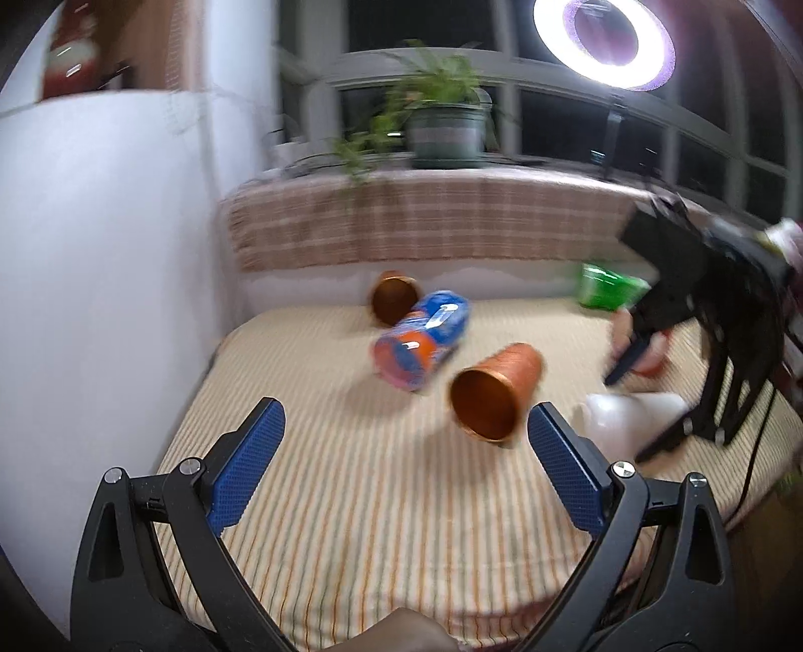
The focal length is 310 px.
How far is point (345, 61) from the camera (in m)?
0.81
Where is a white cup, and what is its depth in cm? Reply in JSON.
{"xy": [623, 424], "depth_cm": 17.2}
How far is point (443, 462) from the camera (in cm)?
23.7
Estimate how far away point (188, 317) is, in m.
0.36
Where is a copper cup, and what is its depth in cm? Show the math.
Pixel: (394, 295)
Edges: (375, 318), (408, 277)
Size in pixels = √((408 - 375)² + (318 - 277)²) = 53 px
Real size ≈ 7.0 cm
Depth = focal length · real size / size in pixels = 310 · 7.0 / 53 = 40.9 cm
